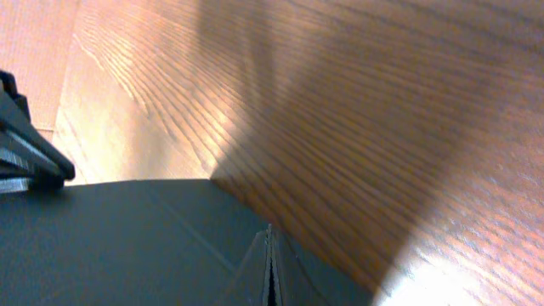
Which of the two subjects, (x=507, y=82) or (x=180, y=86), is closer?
(x=507, y=82)

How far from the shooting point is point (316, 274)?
0.205 meters

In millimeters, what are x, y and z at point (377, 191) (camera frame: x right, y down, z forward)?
(77, 28, 196)

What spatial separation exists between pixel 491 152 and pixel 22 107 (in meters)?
0.344

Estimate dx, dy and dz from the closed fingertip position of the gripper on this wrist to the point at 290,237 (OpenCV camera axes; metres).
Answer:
(0.018, 0.040, 0.147)

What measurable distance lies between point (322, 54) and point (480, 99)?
4.66 inches

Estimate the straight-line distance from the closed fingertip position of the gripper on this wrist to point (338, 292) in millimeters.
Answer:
127

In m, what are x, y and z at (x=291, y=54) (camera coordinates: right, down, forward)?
(0.020, -0.089, 0.254)

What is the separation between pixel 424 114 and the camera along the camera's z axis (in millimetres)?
179

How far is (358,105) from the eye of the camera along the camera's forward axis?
0.209 m

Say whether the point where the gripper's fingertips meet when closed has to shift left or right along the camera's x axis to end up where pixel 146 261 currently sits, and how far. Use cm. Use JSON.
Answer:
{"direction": "left", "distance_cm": 7.4}

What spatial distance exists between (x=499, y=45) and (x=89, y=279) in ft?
0.842

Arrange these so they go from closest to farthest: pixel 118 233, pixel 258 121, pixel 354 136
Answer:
pixel 118 233 → pixel 354 136 → pixel 258 121

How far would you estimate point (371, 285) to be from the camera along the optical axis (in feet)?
0.640

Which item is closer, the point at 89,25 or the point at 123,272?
the point at 123,272

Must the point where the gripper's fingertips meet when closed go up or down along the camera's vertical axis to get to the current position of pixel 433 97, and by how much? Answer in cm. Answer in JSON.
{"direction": "up", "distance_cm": 7.0}

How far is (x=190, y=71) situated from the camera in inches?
14.14

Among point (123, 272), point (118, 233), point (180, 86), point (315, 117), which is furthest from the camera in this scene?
point (180, 86)

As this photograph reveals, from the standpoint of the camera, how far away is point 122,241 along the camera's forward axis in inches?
6.89

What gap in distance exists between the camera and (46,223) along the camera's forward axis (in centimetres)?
16.8

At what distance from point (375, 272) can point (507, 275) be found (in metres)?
0.073

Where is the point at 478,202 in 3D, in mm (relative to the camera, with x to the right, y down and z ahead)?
(121, 30, 159)

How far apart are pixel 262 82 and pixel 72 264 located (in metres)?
0.209

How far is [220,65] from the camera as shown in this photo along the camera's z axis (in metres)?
0.321

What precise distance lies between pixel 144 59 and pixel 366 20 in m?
0.371

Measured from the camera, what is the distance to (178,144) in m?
0.368

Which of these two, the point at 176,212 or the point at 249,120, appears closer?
the point at 176,212
